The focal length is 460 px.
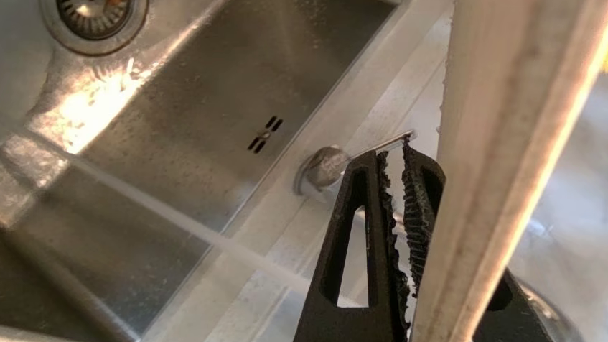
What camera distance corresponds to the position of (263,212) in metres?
0.494

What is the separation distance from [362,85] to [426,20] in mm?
161

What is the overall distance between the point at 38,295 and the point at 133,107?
220mm

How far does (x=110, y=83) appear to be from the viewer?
0.533 meters

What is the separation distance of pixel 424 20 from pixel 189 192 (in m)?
0.387

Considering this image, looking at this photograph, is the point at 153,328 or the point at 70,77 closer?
the point at 153,328

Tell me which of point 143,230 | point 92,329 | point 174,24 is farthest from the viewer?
point 174,24

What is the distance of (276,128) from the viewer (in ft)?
1.706

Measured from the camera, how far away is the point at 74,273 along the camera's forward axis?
1.561ft

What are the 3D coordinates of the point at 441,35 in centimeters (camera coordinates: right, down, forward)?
(19.7, -19.5, 65.4)

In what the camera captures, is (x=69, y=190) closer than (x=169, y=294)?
No

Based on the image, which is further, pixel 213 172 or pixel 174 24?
pixel 174 24

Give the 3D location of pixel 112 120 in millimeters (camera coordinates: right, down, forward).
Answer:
(-216, -57, 548)

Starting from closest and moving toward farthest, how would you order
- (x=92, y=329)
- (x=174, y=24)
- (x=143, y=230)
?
(x=92, y=329), (x=143, y=230), (x=174, y=24)

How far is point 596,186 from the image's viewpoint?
0.526 meters

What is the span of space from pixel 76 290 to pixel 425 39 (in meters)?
0.530

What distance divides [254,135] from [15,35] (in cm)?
23.1

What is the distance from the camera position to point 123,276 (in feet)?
1.540

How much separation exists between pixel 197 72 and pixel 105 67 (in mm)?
96

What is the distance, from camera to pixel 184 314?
1.486ft

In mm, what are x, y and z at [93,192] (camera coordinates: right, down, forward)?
(-223, 24, 515)

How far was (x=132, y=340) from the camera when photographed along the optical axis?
0.437 meters

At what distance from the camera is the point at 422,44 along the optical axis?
64.9 centimetres
